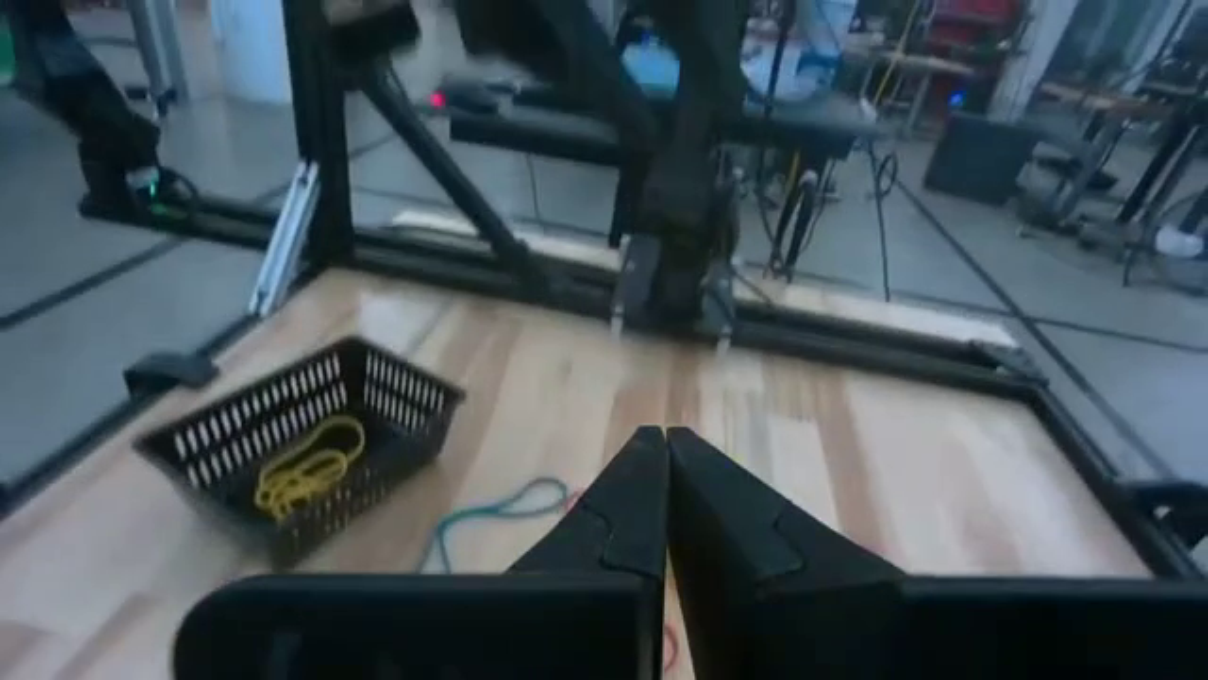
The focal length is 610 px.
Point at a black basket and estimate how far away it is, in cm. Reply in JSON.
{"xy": [353, 380], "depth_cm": 44.5}
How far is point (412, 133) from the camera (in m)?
0.56
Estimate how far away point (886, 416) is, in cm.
55.4
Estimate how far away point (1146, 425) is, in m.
2.24
